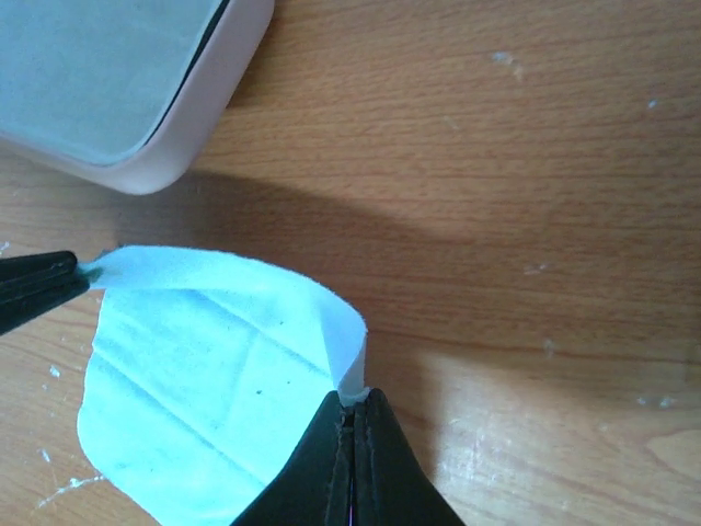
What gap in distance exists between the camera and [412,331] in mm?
114

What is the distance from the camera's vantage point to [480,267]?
10.4 centimetres

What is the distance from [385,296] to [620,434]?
63mm

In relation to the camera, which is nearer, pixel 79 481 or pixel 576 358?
pixel 576 358

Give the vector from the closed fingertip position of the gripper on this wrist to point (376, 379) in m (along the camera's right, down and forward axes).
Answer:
(0.006, 0.001, 0.025)

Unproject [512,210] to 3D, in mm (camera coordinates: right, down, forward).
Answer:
(37, -12, 99)

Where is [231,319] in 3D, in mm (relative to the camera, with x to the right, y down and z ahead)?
(-38, 19, 137)

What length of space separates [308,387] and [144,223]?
8.1 cm

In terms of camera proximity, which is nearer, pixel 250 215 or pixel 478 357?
pixel 478 357

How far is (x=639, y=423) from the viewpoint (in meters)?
0.095

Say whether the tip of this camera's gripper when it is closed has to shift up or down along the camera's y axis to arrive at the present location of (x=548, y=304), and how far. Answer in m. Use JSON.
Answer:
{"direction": "up", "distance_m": 0.023}

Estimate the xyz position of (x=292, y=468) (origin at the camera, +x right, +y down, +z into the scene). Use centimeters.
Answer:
(-0.8, 3.0, 6.2)

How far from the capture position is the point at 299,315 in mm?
125

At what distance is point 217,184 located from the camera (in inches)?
5.23

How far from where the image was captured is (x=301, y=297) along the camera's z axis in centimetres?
12.3

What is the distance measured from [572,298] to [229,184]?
0.099 metres

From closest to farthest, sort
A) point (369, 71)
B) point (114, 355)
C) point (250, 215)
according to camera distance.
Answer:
1. point (369, 71)
2. point (250, 215)
3. point (114, 355)

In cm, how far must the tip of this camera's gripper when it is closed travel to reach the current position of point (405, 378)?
2.5

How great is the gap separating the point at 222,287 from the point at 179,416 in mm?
58

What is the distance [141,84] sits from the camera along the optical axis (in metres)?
0.097

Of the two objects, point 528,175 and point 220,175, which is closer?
point 528,175

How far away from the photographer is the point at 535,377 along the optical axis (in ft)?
0.336

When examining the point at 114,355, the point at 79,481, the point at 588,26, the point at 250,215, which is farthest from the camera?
the point at 79,481

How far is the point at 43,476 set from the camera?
201 millimetres

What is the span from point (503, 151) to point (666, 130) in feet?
0.102

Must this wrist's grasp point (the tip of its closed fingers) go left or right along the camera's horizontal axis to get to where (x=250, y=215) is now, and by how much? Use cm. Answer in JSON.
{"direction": "left", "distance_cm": 3.2}
